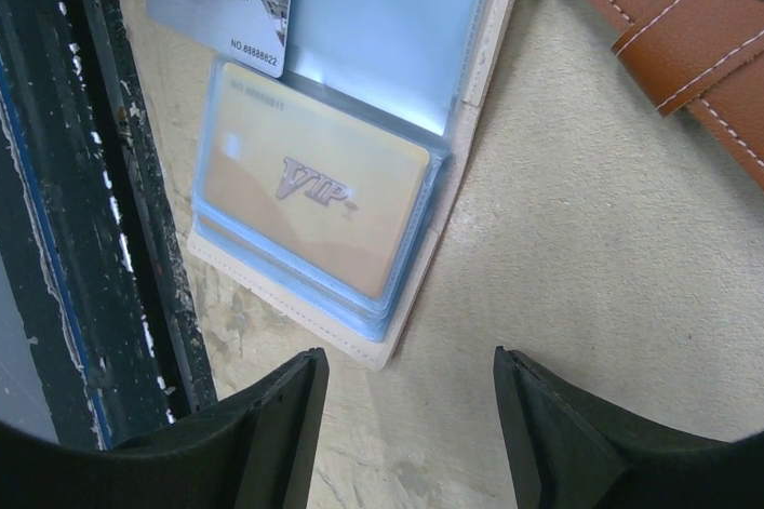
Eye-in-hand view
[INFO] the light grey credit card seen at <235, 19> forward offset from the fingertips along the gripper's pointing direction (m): 0.09
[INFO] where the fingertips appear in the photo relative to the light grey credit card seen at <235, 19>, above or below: below
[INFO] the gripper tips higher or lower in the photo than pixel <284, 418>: higher
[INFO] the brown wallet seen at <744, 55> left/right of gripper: right
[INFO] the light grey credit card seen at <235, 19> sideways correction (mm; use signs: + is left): 62
